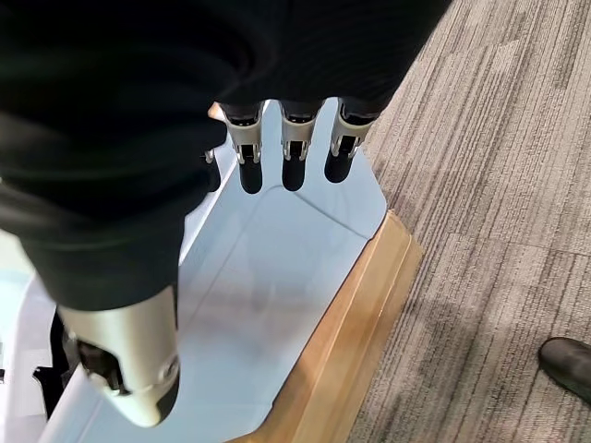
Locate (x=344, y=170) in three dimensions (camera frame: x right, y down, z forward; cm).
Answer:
(3.7, -3.8, 16.9)

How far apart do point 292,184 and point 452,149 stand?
563 mm

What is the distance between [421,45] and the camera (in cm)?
6.8

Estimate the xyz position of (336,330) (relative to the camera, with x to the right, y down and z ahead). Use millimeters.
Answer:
(75, 127, 391)

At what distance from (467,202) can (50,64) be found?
0.634 metres

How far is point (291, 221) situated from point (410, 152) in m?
0.497

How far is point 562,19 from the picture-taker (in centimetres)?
55.8

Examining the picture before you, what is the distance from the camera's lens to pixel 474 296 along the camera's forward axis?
48.7cm

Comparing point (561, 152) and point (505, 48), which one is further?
point (505, 48)

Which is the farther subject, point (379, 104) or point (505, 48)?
point (505, 48)

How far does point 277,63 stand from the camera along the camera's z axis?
0.065 meters

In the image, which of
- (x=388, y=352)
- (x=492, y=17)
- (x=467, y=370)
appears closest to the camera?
(x=467, y=370)

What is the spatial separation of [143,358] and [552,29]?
87.4 cm

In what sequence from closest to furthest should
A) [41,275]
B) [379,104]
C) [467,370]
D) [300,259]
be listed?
[41,275] → [379,104] → [300,259] → [467,370]

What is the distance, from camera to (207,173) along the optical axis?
6.6cm

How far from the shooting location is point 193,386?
0.903 ft

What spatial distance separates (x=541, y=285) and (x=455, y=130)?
0.344 metres

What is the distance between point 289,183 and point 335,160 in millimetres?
34

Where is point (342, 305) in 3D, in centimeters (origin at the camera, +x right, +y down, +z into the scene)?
(8.4, 9.6, 40.0)

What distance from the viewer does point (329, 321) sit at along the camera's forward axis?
1.310 ft

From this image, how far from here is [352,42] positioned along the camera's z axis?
2.45 inches

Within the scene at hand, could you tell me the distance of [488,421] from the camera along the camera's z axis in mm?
423
